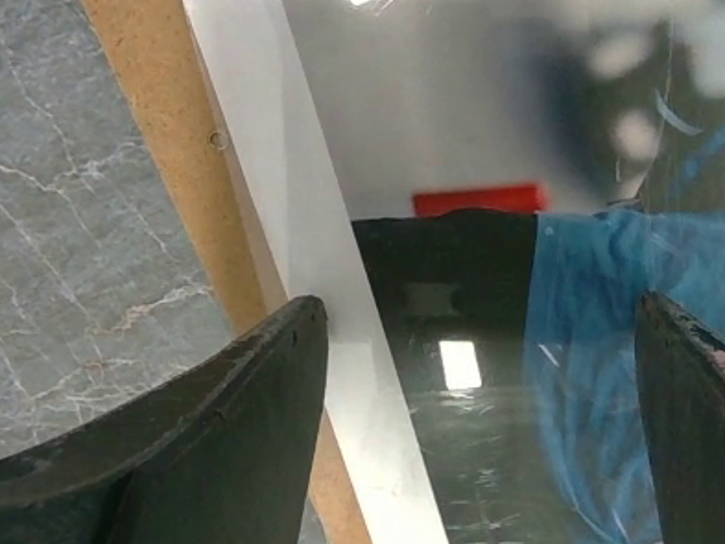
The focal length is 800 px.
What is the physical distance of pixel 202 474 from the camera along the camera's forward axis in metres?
0.09

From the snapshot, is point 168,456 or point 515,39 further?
point 515,39

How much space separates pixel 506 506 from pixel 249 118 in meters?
0.09

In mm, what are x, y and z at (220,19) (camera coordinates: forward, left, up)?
(136, 23, 43)

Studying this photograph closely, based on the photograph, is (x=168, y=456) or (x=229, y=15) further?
(x=229, y=15)

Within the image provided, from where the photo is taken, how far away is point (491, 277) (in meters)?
0.15

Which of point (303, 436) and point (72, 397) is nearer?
point (303, 436)

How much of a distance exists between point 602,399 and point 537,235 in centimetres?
3.7

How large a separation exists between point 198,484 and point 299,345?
44 mm

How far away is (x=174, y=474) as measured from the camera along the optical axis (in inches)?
3.20

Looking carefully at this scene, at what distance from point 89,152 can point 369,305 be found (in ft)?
0.19

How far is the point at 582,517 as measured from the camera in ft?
0.54

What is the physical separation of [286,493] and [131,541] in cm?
5.2

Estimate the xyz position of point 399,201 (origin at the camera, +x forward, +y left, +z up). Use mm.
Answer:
(144, -7, 13)

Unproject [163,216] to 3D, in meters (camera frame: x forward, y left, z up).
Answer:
(0.157, 0.037, 0.011)

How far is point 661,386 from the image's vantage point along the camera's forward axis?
12.1cm

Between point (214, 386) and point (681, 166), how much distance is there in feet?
0.28

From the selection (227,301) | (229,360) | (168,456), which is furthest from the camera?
(227,301)

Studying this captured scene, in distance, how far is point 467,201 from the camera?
14.1 centimetres

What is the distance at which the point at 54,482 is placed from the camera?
7.5cm

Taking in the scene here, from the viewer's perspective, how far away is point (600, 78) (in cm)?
12.8

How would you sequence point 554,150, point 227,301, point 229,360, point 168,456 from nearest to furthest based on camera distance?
point 168,456
point 229,360
point 554,150
point 227,301

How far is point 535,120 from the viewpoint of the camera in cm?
13.3
